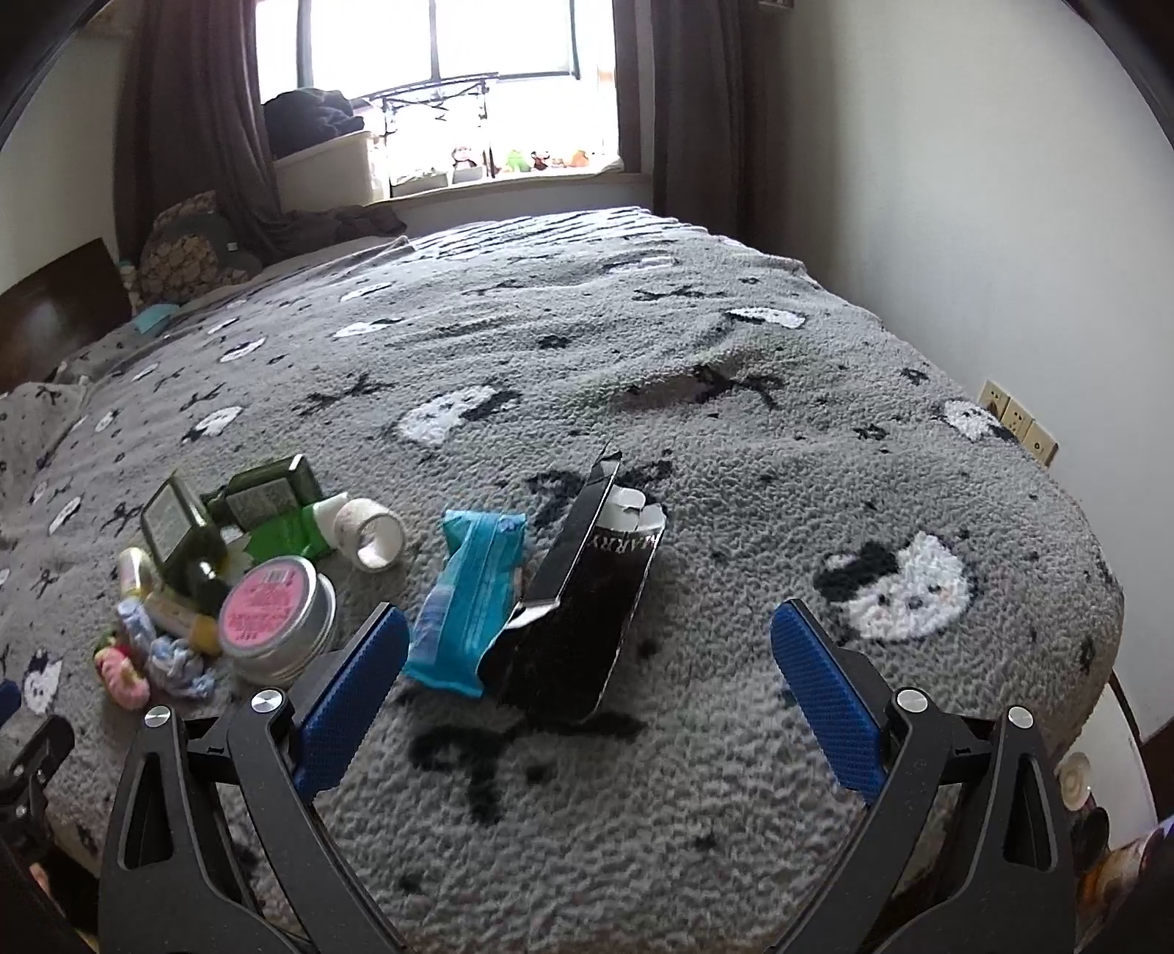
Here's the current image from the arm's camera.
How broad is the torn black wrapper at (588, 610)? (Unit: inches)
1.7in

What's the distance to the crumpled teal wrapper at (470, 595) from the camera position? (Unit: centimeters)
17.4cm

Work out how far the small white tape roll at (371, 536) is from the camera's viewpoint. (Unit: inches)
8.3in

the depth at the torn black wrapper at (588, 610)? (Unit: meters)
0.175m

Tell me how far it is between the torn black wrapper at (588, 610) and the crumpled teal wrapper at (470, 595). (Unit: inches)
1.9in

